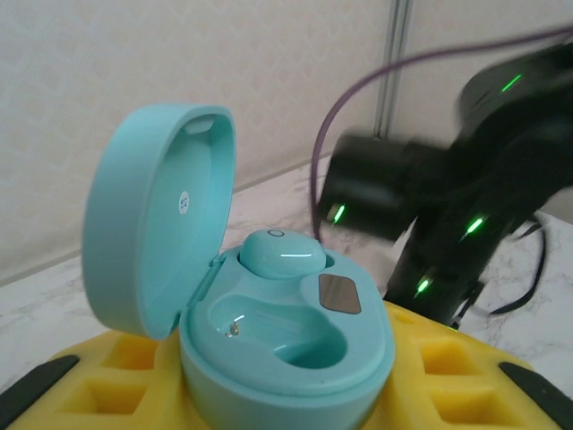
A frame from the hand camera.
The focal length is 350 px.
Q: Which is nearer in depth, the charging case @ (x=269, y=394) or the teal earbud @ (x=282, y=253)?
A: charging case
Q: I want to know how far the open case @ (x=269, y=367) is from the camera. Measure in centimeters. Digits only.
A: 5.2
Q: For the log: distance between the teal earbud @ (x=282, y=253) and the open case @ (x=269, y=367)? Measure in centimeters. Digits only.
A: 3.1
